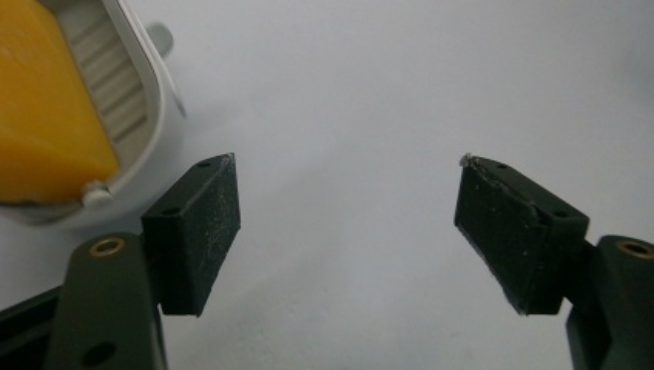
Operator: Which one is more in the foreground, the surface at (448, 88) or the surface at (332, 208)? Tell me briefly.
Robot: The surface at (332, 208) is closest.
Operator: Which one is more in the foreground, the surface at (483, 30) or the surface at (461, 347)? Tell me briefly.
Robot: The surface at (461, 347) is closest.
Operator: Which one is more in the foreground, the surface at (353, 227) or the surface at (600, 53)? Tell me briefly.
Robot: The surface at (353, 227) is closest.
